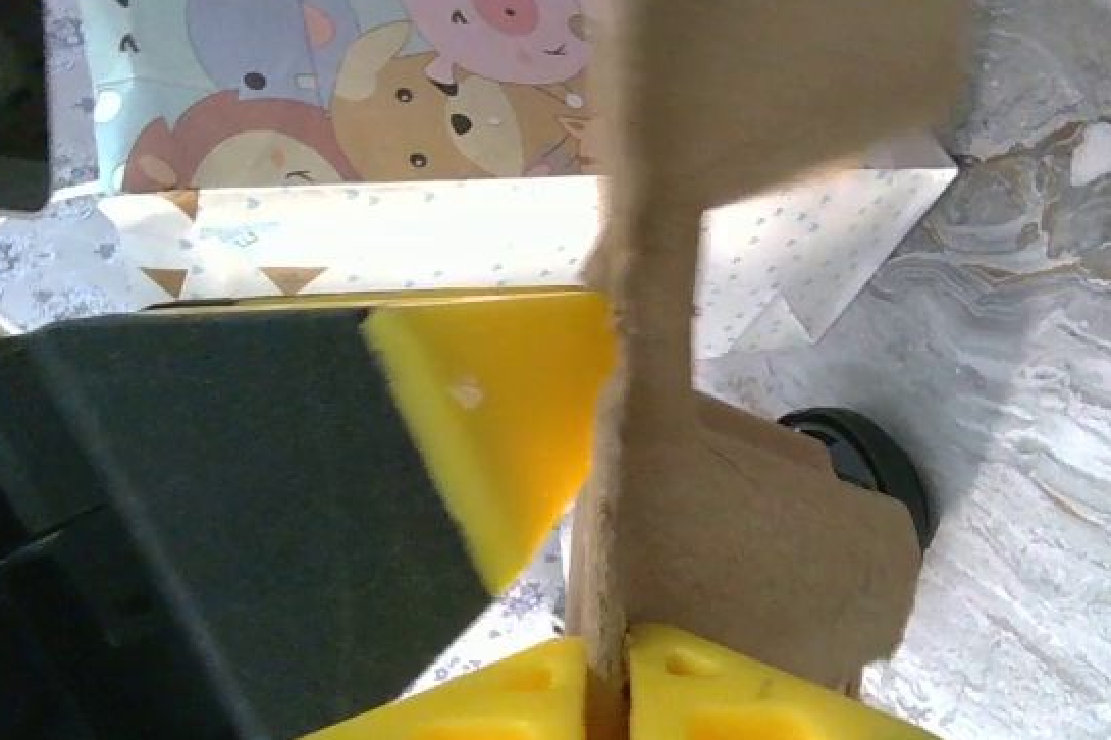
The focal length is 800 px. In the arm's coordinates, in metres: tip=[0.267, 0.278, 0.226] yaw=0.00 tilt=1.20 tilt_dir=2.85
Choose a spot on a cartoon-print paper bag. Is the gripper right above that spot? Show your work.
Cartoon-print paper bag: pixel (292, 31)
Where the gripper would land: (742, 637)
Gap right in the picture ≈ -0.158 m
Gap up in the picture ≈ 0.106 m
Picture right, in the arm's axes = (cos(yaw), sin(yaw)) = (cos(0.00), sin(0.00)) = (1.000, 0.000)
Picture up, in the arm's axes = (-sin(yaw), cos(yaw)) = (0.000, 1.000)
Move = gap right × picture right + gap up × picture up = -0.158 × (1.000, 0.000) + 0.106 × (0.000, 1.000) = (-0.158, 0.106) m
Target = tip + move = (0.267, 0.278) + (-0.158, 0.106) = (0.109, 0.384) m
Distance to move = √((-0.158)² + 0.106²) = 0.190 m
Lined up (within 0.02 m)? 0.190 ≥ 0.02, so no
